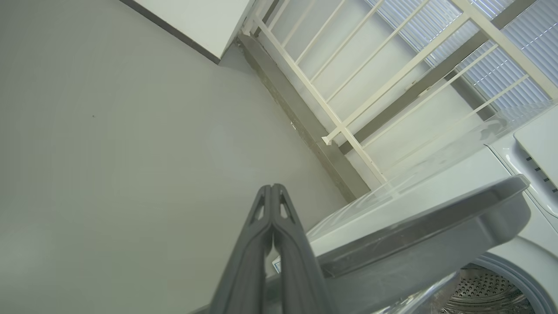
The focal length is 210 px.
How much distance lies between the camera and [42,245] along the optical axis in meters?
0.409

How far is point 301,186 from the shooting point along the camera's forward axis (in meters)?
1.000

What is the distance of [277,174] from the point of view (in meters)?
0.976

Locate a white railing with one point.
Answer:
(374, 101)
